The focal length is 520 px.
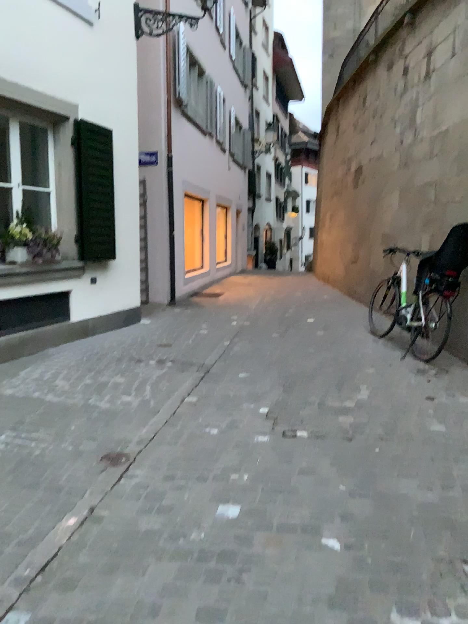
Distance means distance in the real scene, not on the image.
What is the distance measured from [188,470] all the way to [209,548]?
0.76m

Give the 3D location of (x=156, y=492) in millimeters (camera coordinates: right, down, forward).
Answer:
(-395, 959, 2648)

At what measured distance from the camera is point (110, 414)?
3725 millimetres

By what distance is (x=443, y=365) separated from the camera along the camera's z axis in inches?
192

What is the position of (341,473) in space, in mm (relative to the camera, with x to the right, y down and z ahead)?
(591, 916, 2822)

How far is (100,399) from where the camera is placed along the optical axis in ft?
13.2

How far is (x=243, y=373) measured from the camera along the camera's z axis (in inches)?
192

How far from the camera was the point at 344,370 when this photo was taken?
4.89 m

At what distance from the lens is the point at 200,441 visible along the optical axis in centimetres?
330

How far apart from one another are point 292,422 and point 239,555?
1578 mm

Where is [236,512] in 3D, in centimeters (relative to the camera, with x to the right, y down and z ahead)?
(2, 97, 244)

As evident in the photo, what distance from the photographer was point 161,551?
2148mm

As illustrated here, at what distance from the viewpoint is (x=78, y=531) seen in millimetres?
2307

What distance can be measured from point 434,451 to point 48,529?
2.17 meters

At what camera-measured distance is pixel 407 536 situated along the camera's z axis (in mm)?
2213

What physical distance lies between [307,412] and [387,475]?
3.51ft

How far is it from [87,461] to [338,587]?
1.65 meters
